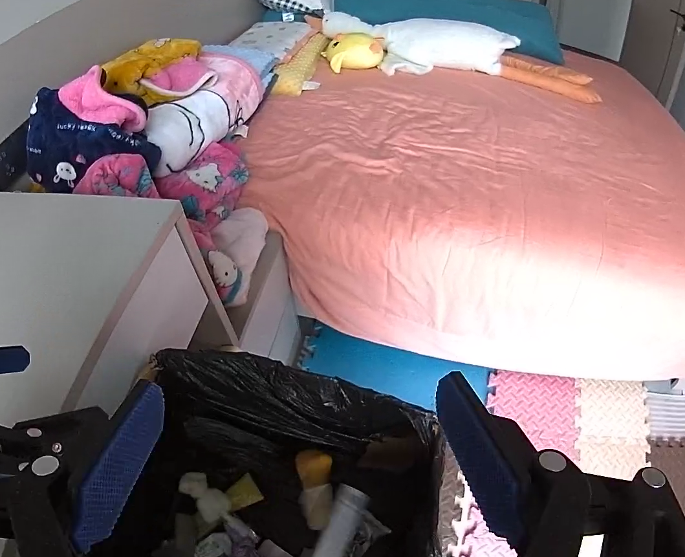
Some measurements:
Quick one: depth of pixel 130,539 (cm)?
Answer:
About 35.5 centimeters.
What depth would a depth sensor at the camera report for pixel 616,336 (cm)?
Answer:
Maybe 82.0 centimeters.
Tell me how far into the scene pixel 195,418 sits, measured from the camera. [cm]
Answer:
46.9 centimeters, roughly.
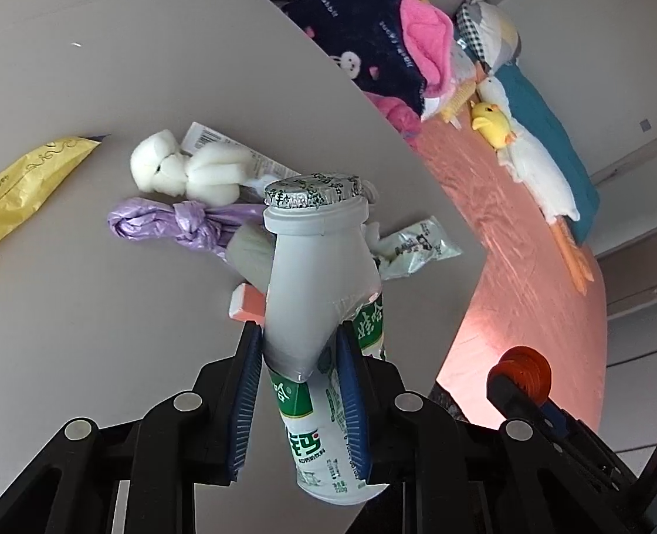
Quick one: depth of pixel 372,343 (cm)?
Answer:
About 12.0 centimeters.
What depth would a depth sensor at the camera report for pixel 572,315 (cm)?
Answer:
Maybe 133.3 centimeters.
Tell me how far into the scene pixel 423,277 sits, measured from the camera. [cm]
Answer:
34.9 centimeters, roughly.
